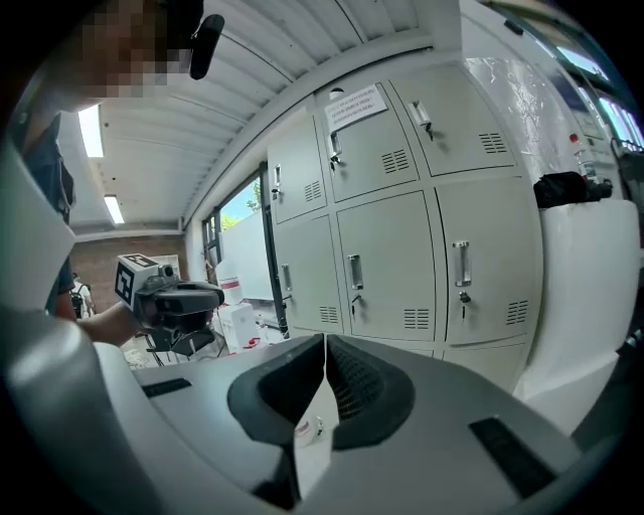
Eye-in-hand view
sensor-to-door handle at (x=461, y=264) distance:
31.3 cm
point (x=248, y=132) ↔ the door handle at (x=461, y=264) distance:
238.2 cm
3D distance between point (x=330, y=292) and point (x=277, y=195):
48.3 cm
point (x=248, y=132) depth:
146.1 cm
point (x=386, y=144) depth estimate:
38.4 cm
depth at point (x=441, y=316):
35.2 cm
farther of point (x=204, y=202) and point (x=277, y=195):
point (x=204, y=202)
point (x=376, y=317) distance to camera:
45.6 cm
